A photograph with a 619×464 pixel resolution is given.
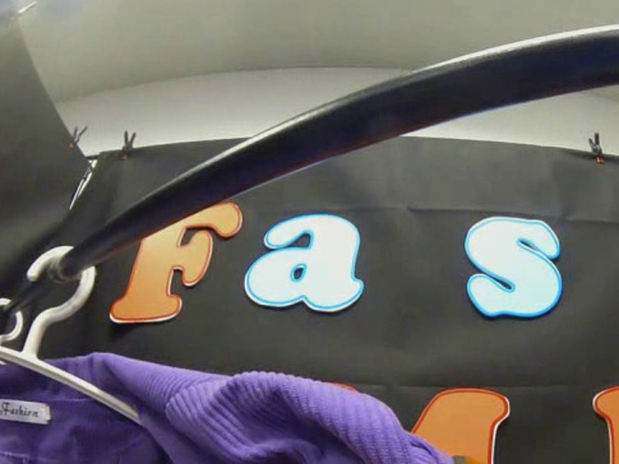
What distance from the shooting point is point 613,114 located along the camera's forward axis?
185.1 centimetres

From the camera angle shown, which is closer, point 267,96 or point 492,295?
point 492,295

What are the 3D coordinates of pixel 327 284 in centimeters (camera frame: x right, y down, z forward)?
(3.2, 11.2, 76.7)

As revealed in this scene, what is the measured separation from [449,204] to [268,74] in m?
1.996

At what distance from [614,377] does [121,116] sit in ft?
9.376

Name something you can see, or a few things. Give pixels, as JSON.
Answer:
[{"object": "black rail", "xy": [507, 75]}]

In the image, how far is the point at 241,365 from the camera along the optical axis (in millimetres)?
678

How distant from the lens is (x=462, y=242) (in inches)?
30.70

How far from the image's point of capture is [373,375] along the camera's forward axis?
0.623 meters

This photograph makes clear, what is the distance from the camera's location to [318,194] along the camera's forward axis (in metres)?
0.947

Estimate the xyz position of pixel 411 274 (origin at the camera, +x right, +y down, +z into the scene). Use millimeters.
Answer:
(192, 91, 749)

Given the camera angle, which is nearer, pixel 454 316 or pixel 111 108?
pixel 454 316

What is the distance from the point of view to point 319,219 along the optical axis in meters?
0.887

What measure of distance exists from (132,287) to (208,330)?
0.771 ft

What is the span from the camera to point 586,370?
54.3 centimetres

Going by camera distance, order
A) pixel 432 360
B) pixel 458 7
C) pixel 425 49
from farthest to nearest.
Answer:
1. pixel 425 49
2. pixel 458 7
3. pixel 432 360

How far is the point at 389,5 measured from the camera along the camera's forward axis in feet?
6.592

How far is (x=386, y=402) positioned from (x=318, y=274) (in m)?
0.306
